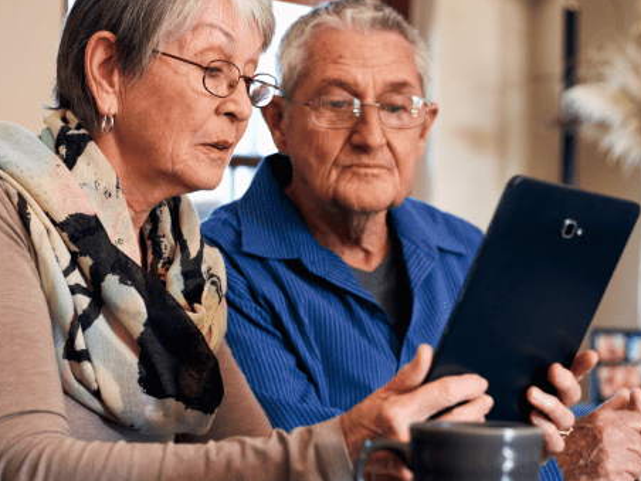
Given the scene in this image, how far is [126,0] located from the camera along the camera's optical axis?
1.15 metres

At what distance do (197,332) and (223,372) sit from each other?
145 millimetres

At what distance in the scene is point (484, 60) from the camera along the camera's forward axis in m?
3.35

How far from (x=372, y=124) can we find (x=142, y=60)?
1.72 feet

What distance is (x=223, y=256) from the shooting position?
152cm

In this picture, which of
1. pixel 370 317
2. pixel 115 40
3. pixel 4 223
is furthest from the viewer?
pixel 370 317

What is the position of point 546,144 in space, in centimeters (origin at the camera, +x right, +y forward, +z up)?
(85, 351, 36)

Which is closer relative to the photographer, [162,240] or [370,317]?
[162,240]

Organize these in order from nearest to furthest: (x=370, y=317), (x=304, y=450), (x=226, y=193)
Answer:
(x=304, y=450) → (x=370, y=317) → (x=226, y=193)

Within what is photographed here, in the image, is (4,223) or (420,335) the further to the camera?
(420,335)

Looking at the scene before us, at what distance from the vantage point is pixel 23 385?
0.81 meters

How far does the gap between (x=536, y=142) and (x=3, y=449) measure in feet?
9.76

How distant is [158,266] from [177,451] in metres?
0.50

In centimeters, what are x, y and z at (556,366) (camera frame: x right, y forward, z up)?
(27, 107, -14)

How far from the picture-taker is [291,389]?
138 cm

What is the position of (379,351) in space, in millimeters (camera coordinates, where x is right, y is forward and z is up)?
(94, 1487, -177)

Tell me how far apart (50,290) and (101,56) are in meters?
0.34

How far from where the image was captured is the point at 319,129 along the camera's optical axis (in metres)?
1.58

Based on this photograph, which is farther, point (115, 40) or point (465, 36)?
point (465, 36)

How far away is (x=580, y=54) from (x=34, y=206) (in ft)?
9.37

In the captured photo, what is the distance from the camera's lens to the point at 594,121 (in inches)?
119

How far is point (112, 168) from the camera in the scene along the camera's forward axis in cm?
117

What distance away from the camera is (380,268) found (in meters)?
1.66
